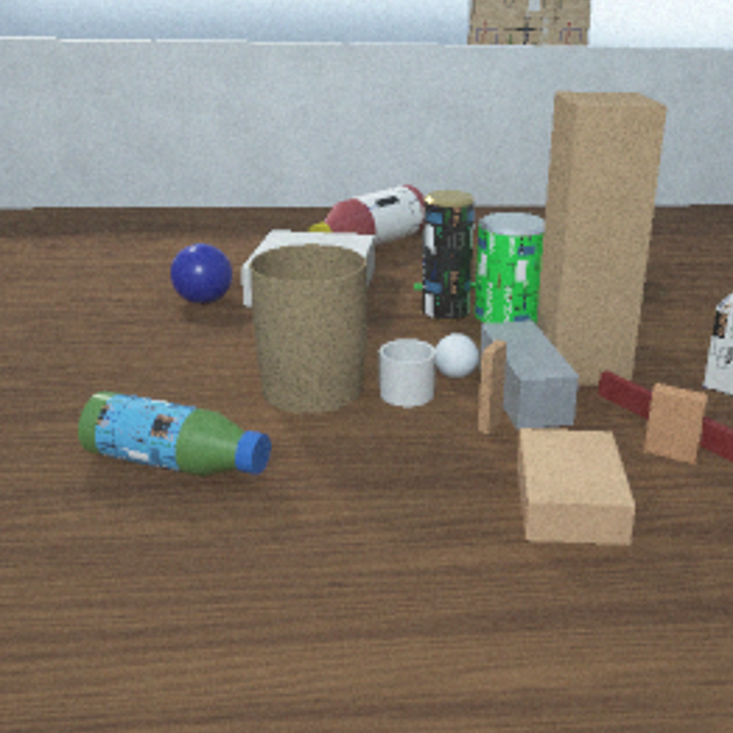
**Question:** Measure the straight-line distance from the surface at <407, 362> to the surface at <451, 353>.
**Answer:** About 58 millimeters

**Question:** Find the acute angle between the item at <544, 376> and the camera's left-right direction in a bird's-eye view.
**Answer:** About 81°

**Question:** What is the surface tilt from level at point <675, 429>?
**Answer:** About 90°

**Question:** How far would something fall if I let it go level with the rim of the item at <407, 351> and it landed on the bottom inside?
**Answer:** About 35 millimeters

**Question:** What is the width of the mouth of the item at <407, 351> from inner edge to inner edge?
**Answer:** About 43 millimeters

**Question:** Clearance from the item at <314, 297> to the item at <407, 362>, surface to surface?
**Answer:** About 13 millimeters

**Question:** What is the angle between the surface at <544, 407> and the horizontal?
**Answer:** About 90°

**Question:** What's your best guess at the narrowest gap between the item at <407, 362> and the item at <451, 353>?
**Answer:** About 12 millimeters

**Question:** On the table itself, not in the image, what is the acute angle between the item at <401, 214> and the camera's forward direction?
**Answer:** About 45°

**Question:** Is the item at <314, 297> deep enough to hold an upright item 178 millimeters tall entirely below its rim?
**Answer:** No

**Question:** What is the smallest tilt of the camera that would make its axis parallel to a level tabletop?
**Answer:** About 26°

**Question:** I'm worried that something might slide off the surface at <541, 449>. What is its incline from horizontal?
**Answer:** About 0°

